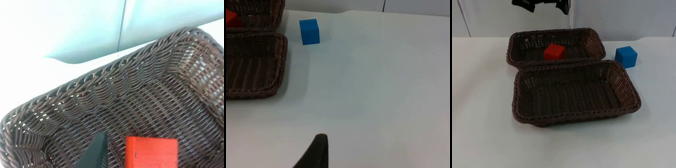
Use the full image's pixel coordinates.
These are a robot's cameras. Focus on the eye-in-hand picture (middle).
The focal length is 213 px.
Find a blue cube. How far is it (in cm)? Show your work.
Position in the image: (309, 32)
Opposite edges: (308, 19), (311, 44)
Apparent size = √((311 − 308)² + (44 − 19)²) = 25 px
True size ≈ 6.8 cm
Depth = focal length × true size / apparent size = 213 × 6.8 / 25 = 57.9 cm
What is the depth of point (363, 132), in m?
0.431
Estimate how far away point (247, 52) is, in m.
0.552
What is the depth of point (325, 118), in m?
0.451
